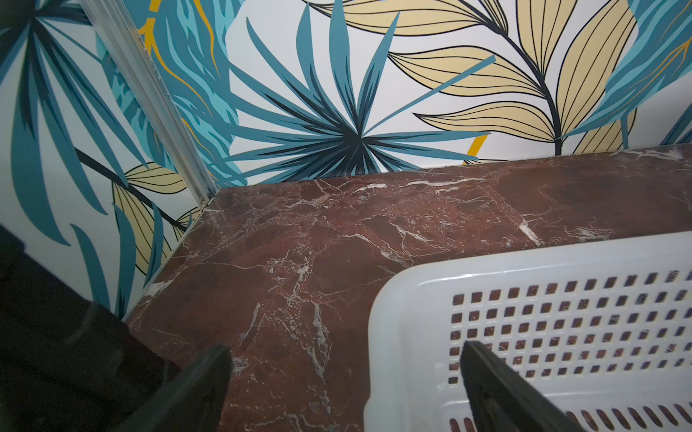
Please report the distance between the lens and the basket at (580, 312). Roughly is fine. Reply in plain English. The basket sits about 6 inches away.
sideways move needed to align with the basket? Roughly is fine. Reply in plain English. That's 5 inches right.
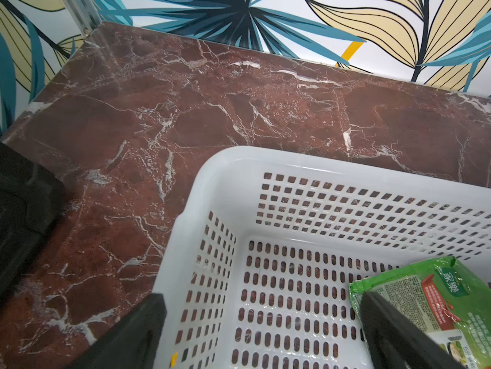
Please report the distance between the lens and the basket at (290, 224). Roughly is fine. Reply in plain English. The basket sits about 9 inches away.
